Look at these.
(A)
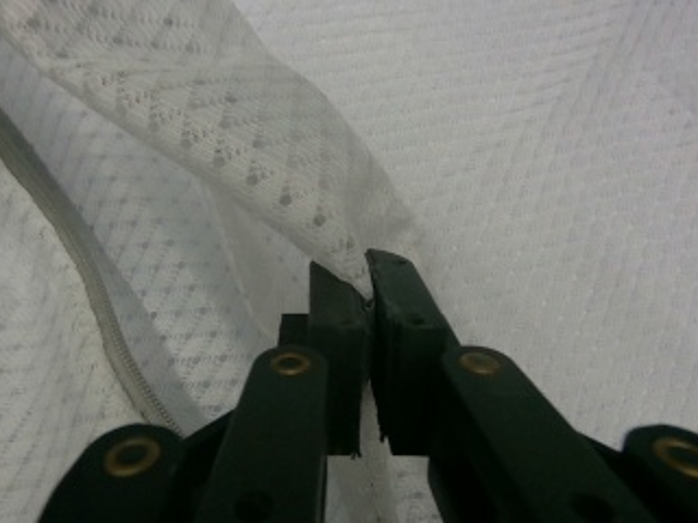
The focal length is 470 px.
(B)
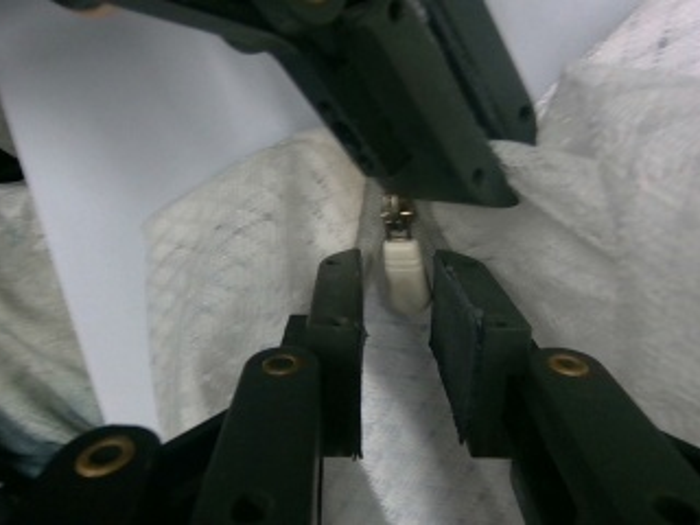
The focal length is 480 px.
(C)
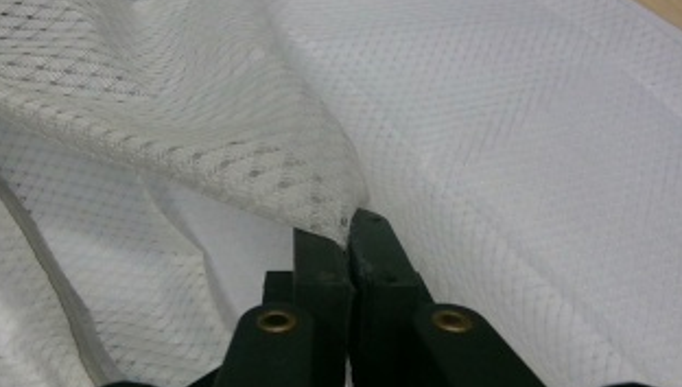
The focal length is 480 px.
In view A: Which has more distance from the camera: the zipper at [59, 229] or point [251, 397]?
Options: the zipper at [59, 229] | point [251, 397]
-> the zipper at [59, 229]
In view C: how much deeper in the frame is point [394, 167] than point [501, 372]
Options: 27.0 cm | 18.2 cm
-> 18.2 cm
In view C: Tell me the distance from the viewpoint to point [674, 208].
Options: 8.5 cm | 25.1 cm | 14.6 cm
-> 25.1 cm
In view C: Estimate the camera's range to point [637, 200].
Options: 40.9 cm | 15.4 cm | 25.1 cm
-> 25.1 cm
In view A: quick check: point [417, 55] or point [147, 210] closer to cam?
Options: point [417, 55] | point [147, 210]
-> point [147, 210]
